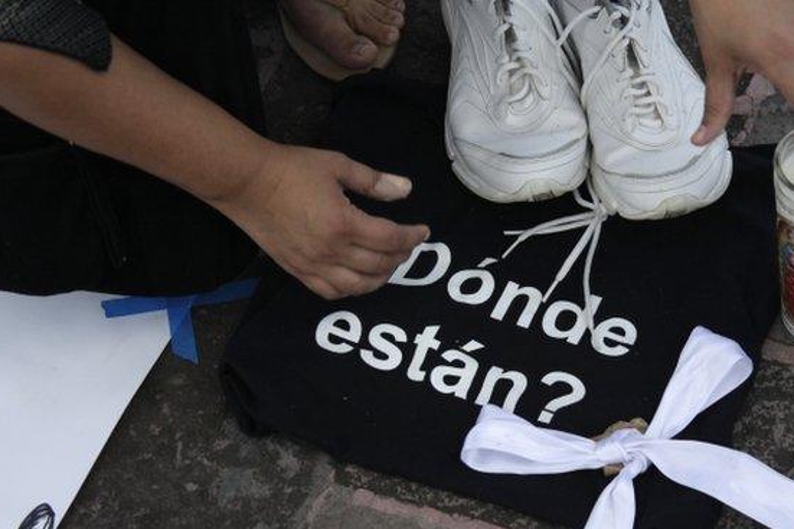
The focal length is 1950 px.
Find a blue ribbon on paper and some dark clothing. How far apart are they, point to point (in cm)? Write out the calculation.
Blue ribbon on paper: pixel (180, 312), depth: about 161.5 cm
Dark clothing: pixel (512, 332), depth: about 152.9 cm
Difference in the image plane: about 27.6 cm
Depth difference = 161.5 - 152.9 = 8.6 cm
Distance = sqrt(difference in the image plane^2 + depth difference^2) = sqrt(27.6^2 + 8.6^2) = 28.9 cm
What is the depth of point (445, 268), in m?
1.561
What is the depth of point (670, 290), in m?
1.529
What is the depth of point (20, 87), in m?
1.282
